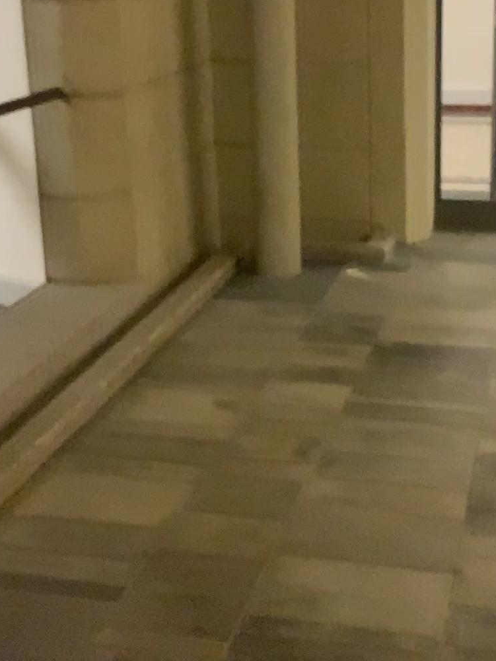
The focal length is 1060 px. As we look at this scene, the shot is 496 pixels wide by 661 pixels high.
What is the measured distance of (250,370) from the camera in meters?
3.86

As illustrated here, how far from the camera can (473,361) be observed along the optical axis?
3.83 meters

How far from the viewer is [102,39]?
4212 mm

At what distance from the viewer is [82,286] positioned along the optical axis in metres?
4.51

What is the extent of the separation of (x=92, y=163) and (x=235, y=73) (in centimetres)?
81

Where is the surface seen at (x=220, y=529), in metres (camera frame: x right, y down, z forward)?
(-0.07, 0.51, 2.87)

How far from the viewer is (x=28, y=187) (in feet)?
14.4

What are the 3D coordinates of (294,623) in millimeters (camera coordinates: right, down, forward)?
(108, 651, 2474)

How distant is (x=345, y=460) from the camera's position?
319 centimetres

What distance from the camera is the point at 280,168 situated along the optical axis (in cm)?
468

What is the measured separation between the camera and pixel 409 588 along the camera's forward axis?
8.45 ft

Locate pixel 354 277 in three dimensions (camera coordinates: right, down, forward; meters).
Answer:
(0.48, -0.24, 4.79)

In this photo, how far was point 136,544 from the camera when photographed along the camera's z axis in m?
2.82
